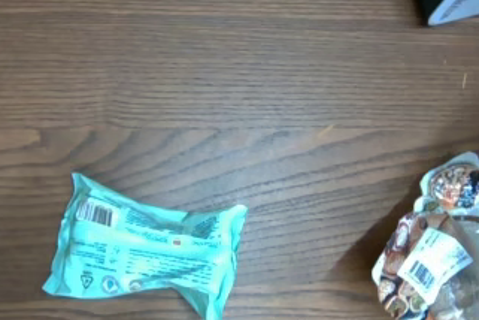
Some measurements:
What's the grasp width for the label at <440, 257> (mm)? 34 mm
From where this photo was taken, how far away is the label at <440, 257> (mm)? 350 mm
Compute the norm of the vector from the teal packet at <135, 247> to the label at <440, 257>. Measure in mm. 219 mm
Quick one: depth of the teal packet (mm)? 326 mm
